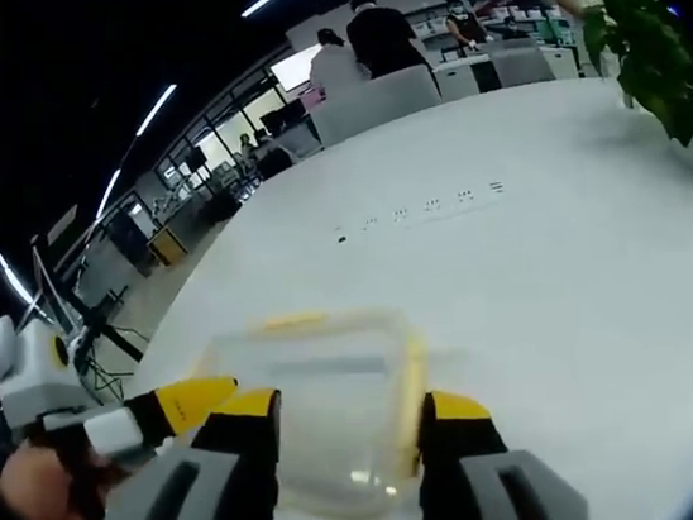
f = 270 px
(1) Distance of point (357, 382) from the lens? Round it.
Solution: 19 cm
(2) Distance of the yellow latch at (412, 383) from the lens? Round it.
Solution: 17 cm
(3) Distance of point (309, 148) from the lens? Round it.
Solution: 386 cm
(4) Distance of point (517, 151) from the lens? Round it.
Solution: 31 cm
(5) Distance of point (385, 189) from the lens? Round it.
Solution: 42 cm
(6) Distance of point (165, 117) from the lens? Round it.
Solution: 405 cm
